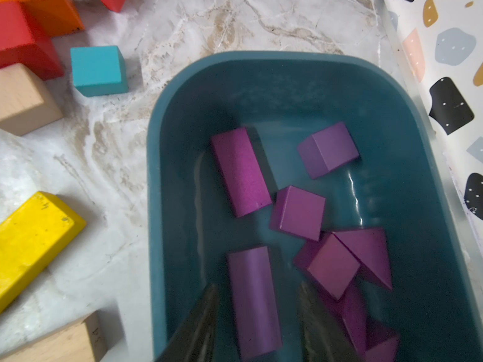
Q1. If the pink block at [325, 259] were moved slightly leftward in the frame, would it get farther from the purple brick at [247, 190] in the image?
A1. No.

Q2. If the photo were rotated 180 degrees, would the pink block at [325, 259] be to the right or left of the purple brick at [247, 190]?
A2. Left.

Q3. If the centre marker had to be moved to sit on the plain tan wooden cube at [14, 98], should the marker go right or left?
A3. Left.

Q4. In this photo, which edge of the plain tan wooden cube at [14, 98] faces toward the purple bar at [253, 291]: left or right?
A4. Right.

